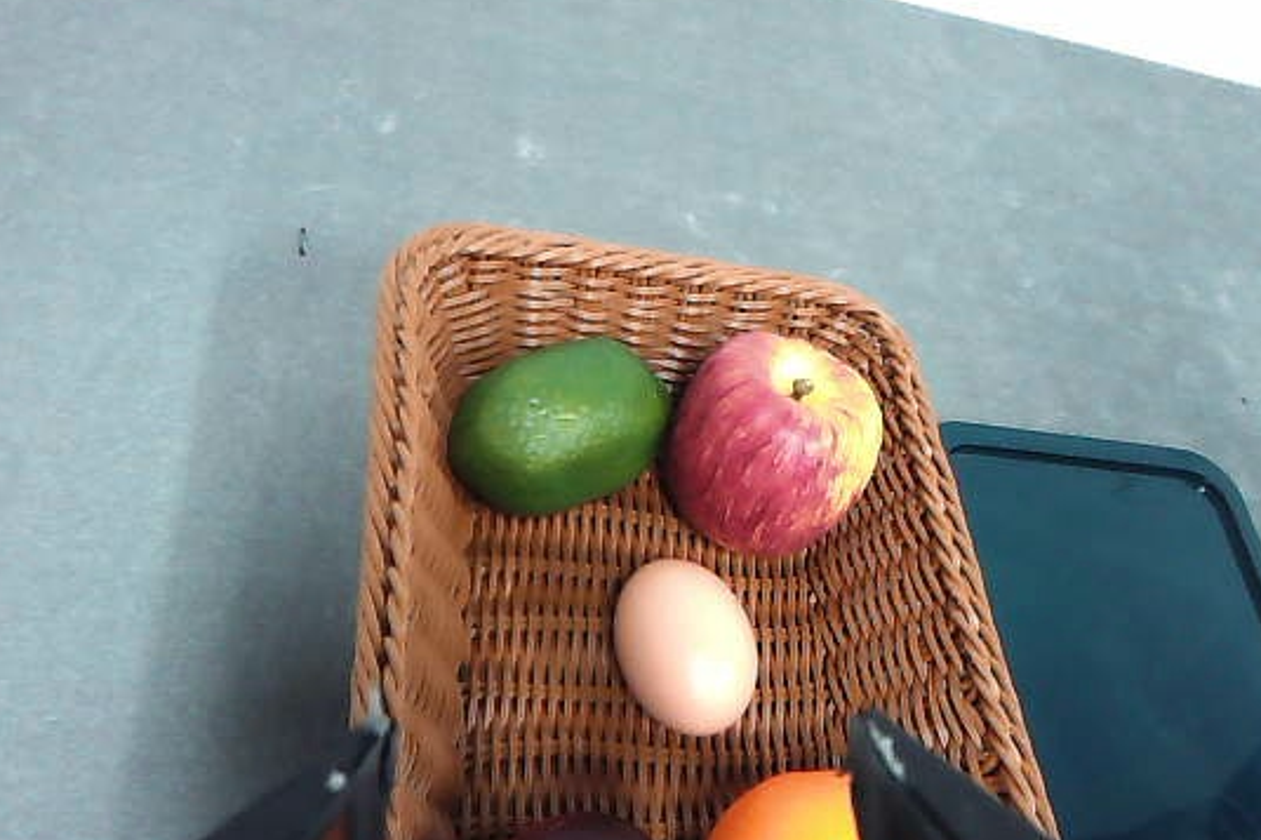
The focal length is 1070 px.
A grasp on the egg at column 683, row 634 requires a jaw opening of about 42 mm.
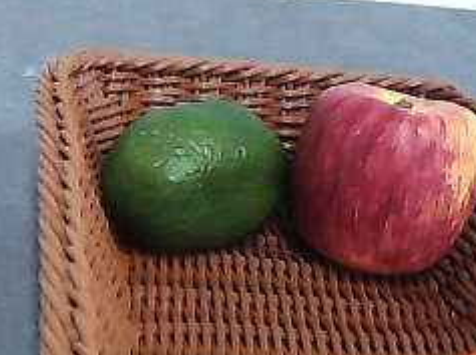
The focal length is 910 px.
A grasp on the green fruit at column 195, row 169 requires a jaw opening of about 71 mm.
